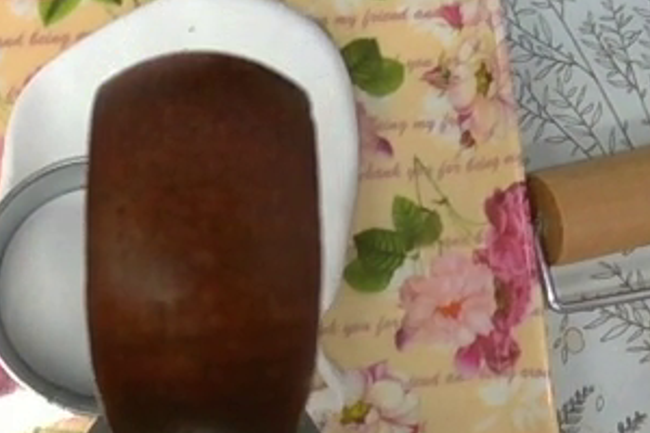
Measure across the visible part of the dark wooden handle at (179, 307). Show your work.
True span ≈ 1.6 cm
Edge pixels: (87, 307), (317, 307)
Apparent span = 317 - 87 = 230 px
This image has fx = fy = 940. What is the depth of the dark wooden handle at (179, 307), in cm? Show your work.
Distance from the camera = focal length * true span / apparent span = 940 * 1.6 / 230 = 6.5 cm
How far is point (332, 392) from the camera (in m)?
0.296
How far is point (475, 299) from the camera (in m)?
0.301
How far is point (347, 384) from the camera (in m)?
0.296
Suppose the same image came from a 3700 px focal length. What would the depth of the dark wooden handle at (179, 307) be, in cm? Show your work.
Distance from the camera = focal length * true span / apparent span = 3700 * 1.6 / 230 = 25.7 cm
